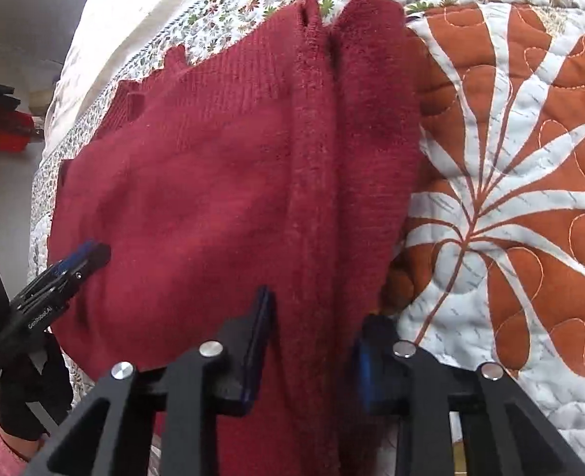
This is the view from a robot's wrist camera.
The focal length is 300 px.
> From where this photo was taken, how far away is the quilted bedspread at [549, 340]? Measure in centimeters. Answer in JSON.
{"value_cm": 6.4}
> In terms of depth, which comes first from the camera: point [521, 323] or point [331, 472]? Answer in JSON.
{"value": "point [521, 323]"}
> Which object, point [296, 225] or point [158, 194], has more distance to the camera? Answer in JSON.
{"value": "point [158, 194]"}
